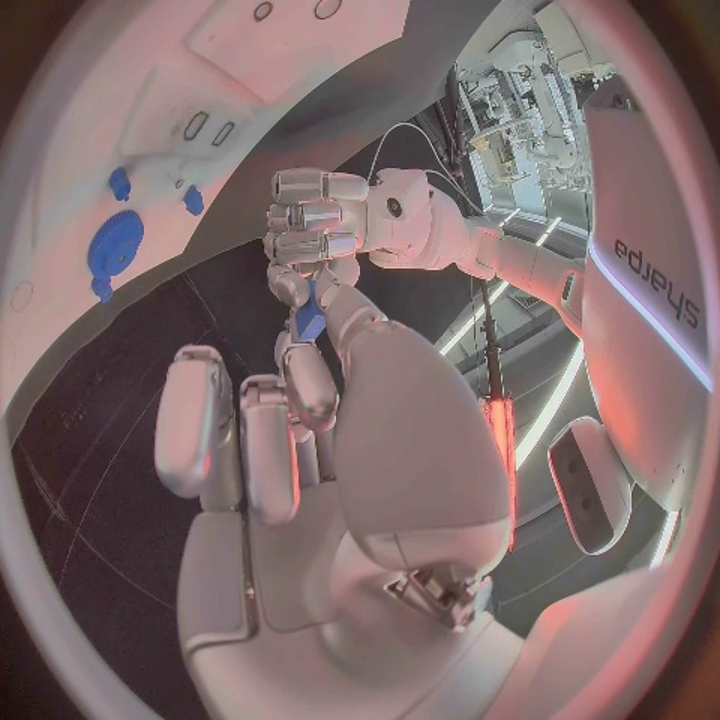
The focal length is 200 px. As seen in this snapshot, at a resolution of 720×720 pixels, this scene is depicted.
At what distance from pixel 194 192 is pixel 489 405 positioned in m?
0.787

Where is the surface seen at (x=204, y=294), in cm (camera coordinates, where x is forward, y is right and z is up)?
(72.8, -64.6, 22.9)

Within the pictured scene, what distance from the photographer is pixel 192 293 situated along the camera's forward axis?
0.695 m

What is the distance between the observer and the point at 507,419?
508 millimetres

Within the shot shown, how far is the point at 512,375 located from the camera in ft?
8.226

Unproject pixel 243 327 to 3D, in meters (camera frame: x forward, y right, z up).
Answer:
(0.847, -0.500, 0.119)

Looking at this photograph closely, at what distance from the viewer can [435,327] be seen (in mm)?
1324

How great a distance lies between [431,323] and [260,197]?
1193mm

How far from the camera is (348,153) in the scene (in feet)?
1.466

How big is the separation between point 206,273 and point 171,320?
22.4cm

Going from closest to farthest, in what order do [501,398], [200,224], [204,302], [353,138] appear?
[200,224] < [353,138] < [501,398] < [204,302]

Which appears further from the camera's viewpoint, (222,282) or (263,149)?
(222,282)

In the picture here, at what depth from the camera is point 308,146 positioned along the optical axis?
0.902 ft

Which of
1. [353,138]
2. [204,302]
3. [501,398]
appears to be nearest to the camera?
[353,138]

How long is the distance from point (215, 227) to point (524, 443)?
1915 mm

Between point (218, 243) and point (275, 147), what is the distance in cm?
24.0

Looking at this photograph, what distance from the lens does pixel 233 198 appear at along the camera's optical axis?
10.06 inches

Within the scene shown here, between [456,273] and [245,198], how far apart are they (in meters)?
1.331

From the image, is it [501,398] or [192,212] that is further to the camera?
[501,398]

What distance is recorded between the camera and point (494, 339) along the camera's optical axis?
578 mm

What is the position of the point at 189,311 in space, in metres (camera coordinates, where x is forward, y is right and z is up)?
(0.666, -0.672, 0.162)

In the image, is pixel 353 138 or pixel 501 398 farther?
pixel 501 398

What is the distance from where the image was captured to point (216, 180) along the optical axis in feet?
0.588
